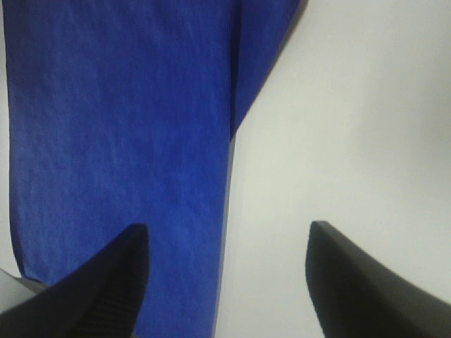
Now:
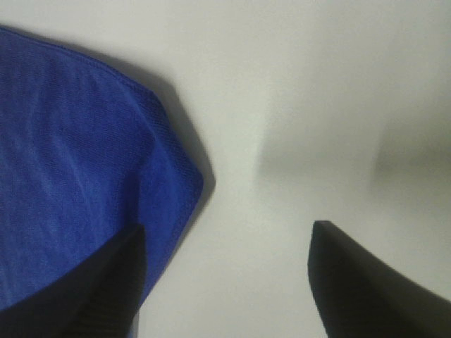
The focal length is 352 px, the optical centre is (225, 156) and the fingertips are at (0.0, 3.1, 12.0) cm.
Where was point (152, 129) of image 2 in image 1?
out of view
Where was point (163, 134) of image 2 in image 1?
out of view
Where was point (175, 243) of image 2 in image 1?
[276, 52]
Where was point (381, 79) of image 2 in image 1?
out of view
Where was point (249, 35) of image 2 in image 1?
out of view
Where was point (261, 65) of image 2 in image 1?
out of view
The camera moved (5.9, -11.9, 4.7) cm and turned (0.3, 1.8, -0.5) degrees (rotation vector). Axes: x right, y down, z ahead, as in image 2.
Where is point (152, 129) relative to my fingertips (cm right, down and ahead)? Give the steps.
Match in image 1: out of view, so can't triangulate
Depth by eye: about 18.9 cm
Right of the camera = (x - centre x) * depth / focal length = (152 - 225) * 18.9 / 352 = -3.9 cm
Down from the camera = (y - centre y) * depth / focal length = (129 - 156) * 18.9 / 352 = -1.4 cm
Offset = (right, down, depth) - fingertips = (-3.9, -1.4, 18.9) - (0.0, 3.1, 12.0) = (-3.9, -4.5, 6.9) cm
Is that point where the fingertips would close? no
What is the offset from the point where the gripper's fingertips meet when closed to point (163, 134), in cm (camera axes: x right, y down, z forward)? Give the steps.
Match in image 1: out of view, so can't triangulate
Depth by eye: about 18.7 cm
Right of the camera = (x - centre x) * depth / focal length = (163 - 225) * 18.7 / 352 = -3.3 cm
Down from the camera = (y - centre y) * depth / focal length = (134 - 156) * 18.7 / 352 = -1.2 cm
Offset = (right, down, depth) - fingertips = (-3.3, -1.2, 18.7) - (0.0, 3.1, 12.0) = (-3.3, -4.3, 6.7) cm
Is that point where the fingertips would close? no
